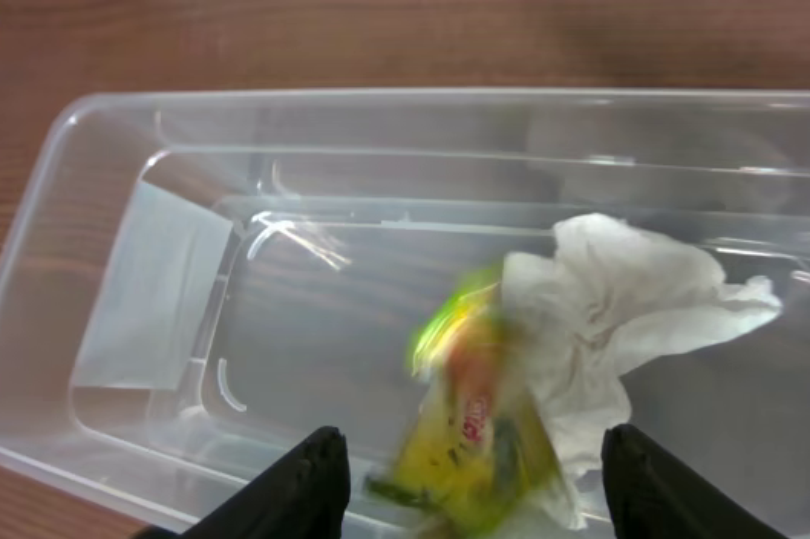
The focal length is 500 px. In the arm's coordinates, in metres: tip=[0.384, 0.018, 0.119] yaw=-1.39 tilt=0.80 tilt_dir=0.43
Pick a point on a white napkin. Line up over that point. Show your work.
White napkin: at (622, 303)
Where the gripper would land: (520, 447)
Gap right in the picture ≈ 0.036 m
Gap up in the picture ≈ 0.050 m
Picture right, in the arm's axes = (cos(yaw), sin(yaw)) = (cos(-1.39), sin(-1.39)) = (0.180, -0.984)
Picture up, in the arm's axes = (-sin(yaw), cos(yaw)) = (0.984, 0.180)
Move = gap right × picture right + gap up × picture up = 0.036 × (0.180, -0.984) + 0.050 × (0.984, 0.180) = (0.056, -0.026) m
Target = tip + move = (0.384, 0.018) + (0.056, -0.026) = (0.440, -0.008) m
Length of the move = √(0.056² + (-0.026)²) = 0.062 m
Lined up before moving (within 0.02 m)? 0.062 ≥ 0.02, so no
